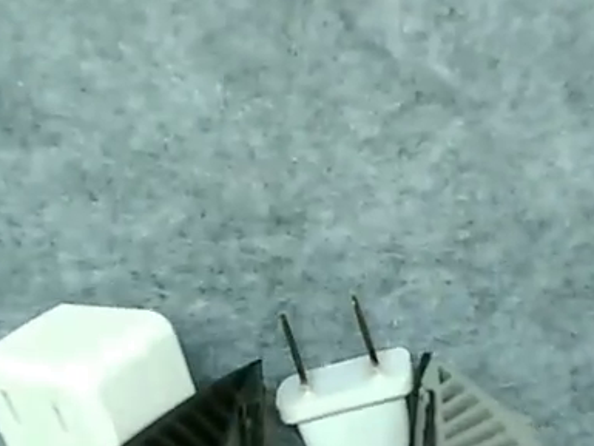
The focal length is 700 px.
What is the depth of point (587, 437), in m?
0.134
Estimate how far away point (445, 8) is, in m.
0.109
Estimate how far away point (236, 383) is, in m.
0.120
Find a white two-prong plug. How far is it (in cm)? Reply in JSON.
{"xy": [352, 422], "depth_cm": 11.9}
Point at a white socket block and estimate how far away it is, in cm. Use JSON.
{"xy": [79, 383], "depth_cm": 10.4}
